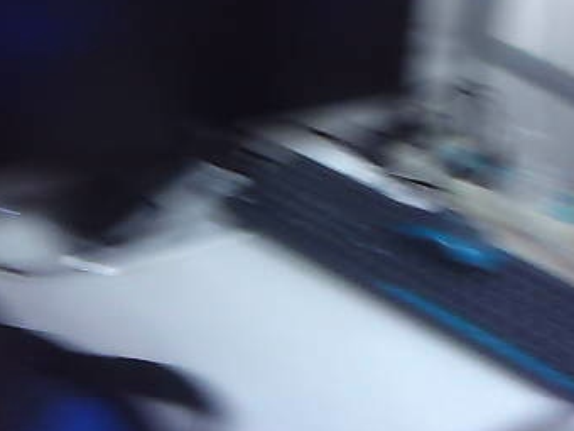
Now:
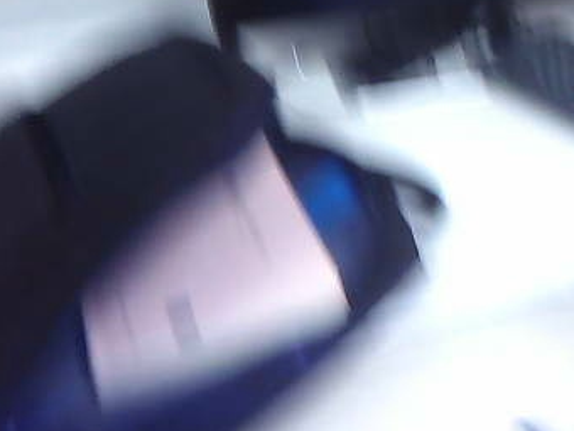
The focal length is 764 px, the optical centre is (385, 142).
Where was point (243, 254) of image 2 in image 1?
out of view
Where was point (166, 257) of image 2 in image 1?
out of view
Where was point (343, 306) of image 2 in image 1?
out of view
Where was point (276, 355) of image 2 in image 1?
out of view
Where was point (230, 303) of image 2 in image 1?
out of view
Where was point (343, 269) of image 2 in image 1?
out of view
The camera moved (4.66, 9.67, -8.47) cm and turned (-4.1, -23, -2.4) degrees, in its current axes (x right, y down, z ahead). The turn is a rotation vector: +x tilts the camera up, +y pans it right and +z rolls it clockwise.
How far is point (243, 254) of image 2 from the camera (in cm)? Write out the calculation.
Same point in image 1: out of view, so can't triangulate
Depth by eye ≈ 54.2 cm
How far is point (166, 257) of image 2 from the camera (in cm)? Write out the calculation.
Same point in image 1: out of view, so can't triangulate
Depth by eye ≈ 54.1 cm
